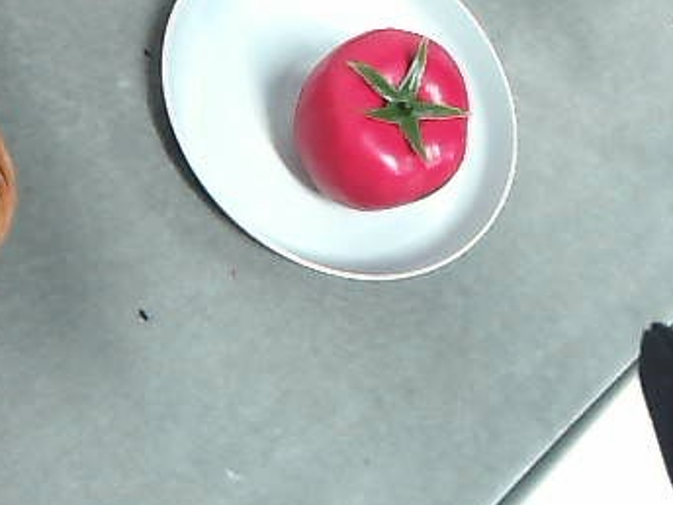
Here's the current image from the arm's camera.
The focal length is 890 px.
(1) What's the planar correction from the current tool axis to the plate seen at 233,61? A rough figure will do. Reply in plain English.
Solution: The sideways and vertical offset from the gripper's axis to the plate seen at 233,61 is 4 cm to the left and 4 cm down.
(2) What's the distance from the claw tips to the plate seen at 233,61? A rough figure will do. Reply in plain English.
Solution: Straight-line range from the fingertips to the plate seen at 233,61: 32 cm.
